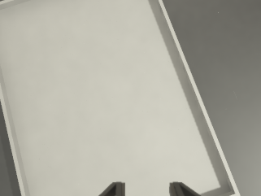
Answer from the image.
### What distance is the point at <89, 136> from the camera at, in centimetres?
34 centimetres.

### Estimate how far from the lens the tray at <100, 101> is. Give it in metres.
0.35 metres.

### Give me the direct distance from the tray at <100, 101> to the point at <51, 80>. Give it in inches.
3 inches.

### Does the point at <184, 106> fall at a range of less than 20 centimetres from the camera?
No.

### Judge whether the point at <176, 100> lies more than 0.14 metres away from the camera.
Yes.

